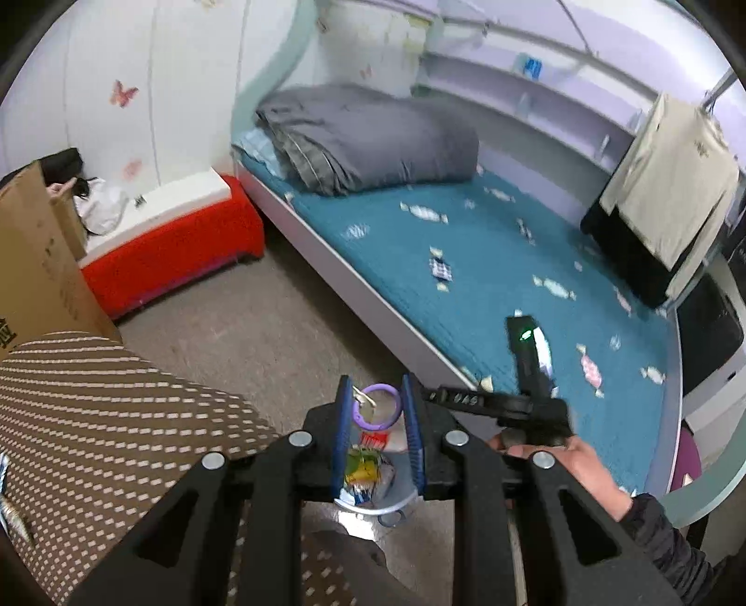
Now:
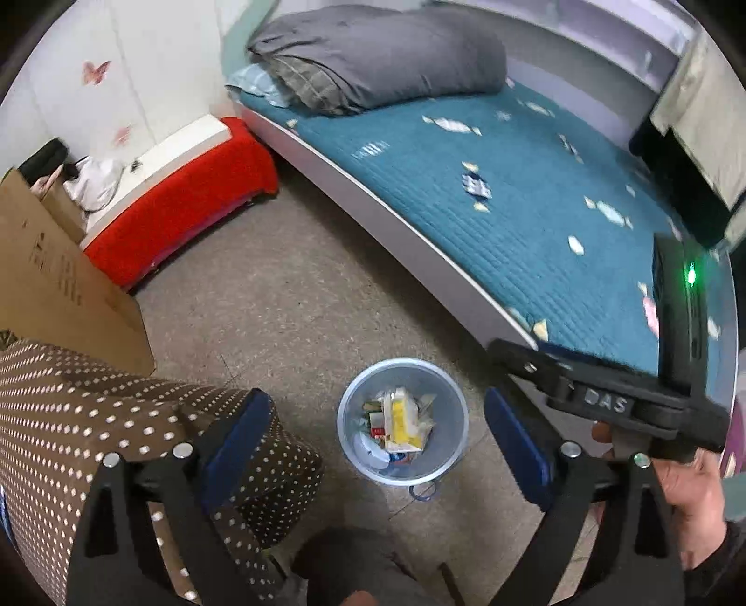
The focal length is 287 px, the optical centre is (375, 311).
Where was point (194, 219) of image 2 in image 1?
[185, 266]
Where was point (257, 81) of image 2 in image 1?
[260, 148]
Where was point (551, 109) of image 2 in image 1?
[513, 195]
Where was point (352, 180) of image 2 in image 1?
[338, 257]
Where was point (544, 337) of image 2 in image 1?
[490, 389]
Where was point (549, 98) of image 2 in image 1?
[513, 184]
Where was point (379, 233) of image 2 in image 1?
[355, 304]
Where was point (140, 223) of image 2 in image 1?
[137, 259]
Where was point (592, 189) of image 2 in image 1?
[541, 268]
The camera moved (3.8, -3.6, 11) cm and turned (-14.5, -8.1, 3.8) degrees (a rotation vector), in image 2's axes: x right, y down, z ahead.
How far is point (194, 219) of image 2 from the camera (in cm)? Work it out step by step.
Same point in image 1: (185, 266)
Lens distortion: too large to triangulate
Depth: about 88.6 cm
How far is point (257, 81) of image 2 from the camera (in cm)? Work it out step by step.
Same point in image 1: (260, 148)
Lens distortion: too large to triangulate
Depth: about 74.4 cm
